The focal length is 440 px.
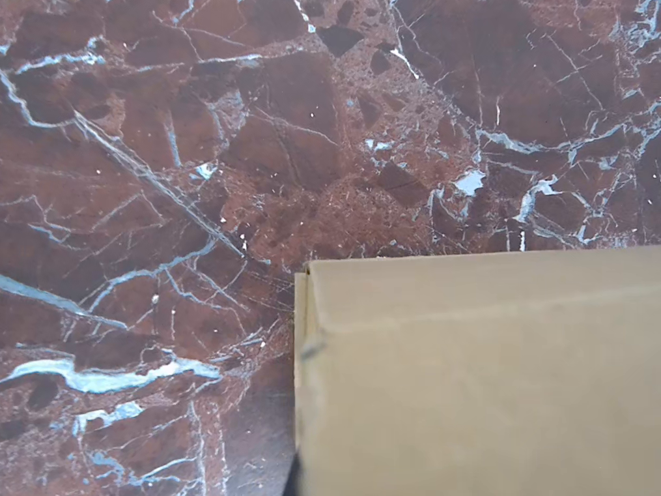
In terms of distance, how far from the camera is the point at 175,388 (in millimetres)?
256

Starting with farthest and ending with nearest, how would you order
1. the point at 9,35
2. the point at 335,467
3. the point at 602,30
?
the point at 602,30 → the point at 9,35 → the point at 335,467

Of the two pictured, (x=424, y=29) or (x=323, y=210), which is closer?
(x=323, y=210)

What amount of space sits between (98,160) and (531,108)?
0.959ft

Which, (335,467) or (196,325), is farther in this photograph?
(196,325)

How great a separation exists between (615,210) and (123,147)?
32.7cm

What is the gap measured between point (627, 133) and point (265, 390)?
294 millimetres

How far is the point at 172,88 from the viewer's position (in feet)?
0.936

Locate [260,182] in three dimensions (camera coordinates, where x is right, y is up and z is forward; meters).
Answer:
(-0.045, 0.040, 0.280)

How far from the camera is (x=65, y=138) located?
275 mm

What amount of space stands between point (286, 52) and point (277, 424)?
22.3 cm

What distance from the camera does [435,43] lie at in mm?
306

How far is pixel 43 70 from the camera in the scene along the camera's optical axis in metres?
0.281

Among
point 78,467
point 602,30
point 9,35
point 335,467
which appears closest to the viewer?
point 335,467

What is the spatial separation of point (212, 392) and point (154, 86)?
0.610 feet

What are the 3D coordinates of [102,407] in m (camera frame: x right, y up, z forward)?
(-0.127, -0.082, 0.252)

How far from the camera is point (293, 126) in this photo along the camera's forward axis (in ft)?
0.943

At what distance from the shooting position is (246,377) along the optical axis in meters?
0.260

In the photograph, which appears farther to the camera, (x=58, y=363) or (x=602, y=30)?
(x=602, y=30)

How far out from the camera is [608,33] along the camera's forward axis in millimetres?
319

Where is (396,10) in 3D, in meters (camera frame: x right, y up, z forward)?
(0.048, 0.162, 0.308)

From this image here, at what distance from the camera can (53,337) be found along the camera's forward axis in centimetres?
25.6

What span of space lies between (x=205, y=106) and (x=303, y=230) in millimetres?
102
